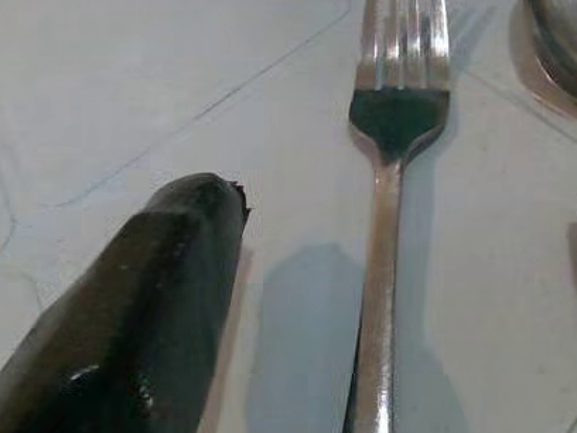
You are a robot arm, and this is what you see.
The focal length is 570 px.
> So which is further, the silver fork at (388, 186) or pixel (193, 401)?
silver fork at (388, 186)
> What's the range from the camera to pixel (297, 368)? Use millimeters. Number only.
97
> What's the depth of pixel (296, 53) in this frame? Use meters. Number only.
0.153
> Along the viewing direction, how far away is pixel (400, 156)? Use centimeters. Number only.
12.0
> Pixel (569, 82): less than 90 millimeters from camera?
No
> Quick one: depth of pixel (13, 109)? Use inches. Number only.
6.6
